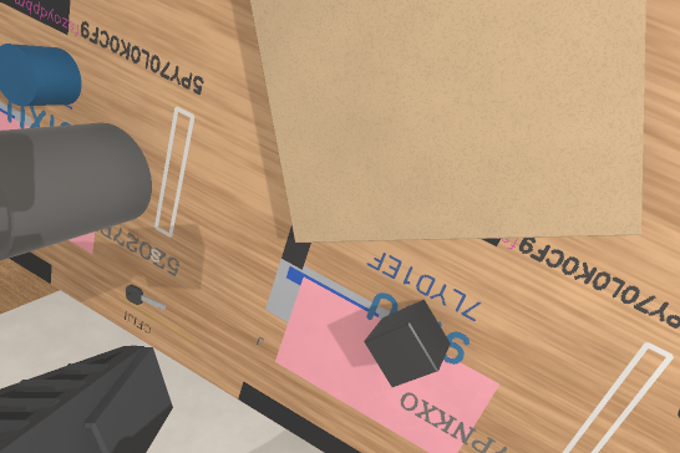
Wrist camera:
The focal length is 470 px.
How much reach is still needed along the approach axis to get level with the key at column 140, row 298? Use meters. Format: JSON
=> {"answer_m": 0.301}
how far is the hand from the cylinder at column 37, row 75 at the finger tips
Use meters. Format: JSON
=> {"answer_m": 0.431}
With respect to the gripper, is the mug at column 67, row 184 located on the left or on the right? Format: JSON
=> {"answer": "left"}
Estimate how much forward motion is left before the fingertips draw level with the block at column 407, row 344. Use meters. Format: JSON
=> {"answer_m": 0.189}
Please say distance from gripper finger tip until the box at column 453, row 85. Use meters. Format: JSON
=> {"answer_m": 0.228}
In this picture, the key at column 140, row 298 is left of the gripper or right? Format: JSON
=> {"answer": "left"}
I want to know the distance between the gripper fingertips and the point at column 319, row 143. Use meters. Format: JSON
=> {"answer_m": 0.257}
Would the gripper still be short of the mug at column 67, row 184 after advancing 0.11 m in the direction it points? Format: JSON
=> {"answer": true}
